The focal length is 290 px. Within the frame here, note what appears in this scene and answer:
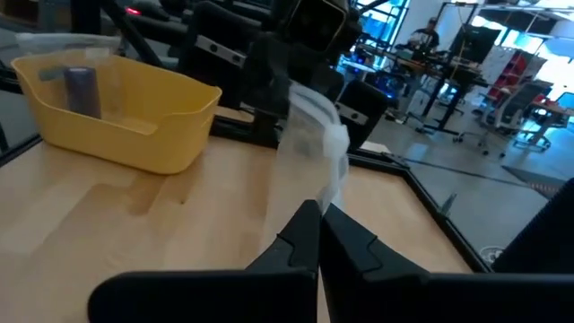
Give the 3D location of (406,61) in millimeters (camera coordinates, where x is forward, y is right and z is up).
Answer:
(4477, 1807, 1561)

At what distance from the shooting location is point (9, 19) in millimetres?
2225

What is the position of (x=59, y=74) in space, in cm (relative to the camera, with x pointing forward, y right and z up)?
(46.1, -36.9, 14.2)

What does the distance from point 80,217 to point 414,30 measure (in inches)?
206.67

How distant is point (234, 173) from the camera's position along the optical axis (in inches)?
20.74

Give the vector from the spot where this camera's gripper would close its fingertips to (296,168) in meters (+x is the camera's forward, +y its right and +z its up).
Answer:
(0.028, -0.007, 0.016)

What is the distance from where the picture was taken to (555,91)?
425.6 centimetres

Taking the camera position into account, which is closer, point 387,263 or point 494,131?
point 387,263

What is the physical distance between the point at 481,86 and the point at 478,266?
4765 millimetres

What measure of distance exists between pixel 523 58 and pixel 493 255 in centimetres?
360.5

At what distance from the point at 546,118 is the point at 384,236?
17.565 ft

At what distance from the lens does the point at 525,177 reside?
3465mm

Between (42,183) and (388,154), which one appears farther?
(388,154)

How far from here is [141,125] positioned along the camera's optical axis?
570mm

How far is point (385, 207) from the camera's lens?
57.1cm

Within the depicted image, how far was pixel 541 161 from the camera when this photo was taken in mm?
4029

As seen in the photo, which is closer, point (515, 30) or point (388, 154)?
point (388, 154)

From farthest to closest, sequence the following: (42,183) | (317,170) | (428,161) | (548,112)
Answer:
(548,112)
(428,161)
(42,183)
(317,170)

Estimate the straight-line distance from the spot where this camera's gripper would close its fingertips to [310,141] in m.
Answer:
0.034

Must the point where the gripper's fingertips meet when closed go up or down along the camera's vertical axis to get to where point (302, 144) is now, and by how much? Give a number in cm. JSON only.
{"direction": "up", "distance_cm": 2.7}

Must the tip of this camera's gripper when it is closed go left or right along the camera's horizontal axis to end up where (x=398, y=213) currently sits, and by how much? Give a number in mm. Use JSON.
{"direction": "right", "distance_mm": 202}

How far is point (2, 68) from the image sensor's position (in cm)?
57.7

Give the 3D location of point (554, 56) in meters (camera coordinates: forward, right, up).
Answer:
(4.188, 3.843, 1.532)

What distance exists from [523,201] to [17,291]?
3.783m

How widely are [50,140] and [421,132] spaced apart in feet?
14.333

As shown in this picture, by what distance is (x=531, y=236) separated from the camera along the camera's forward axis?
32.94 inches

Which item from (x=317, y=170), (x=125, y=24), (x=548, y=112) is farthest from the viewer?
(x=548, y=112)
